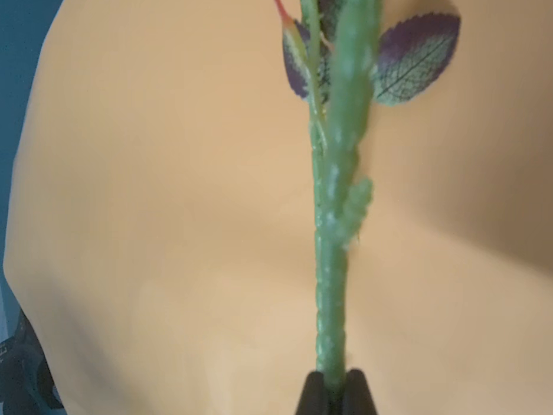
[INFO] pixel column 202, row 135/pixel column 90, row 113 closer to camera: pixel column 202, row 135
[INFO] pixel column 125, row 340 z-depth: 11.7 inches
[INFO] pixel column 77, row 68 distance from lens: 10.6 inches
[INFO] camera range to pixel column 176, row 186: 8.2 inches
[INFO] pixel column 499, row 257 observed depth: 4.2 inches
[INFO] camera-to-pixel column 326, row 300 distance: 5.2 inches
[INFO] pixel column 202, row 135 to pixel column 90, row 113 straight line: 4.7 inches
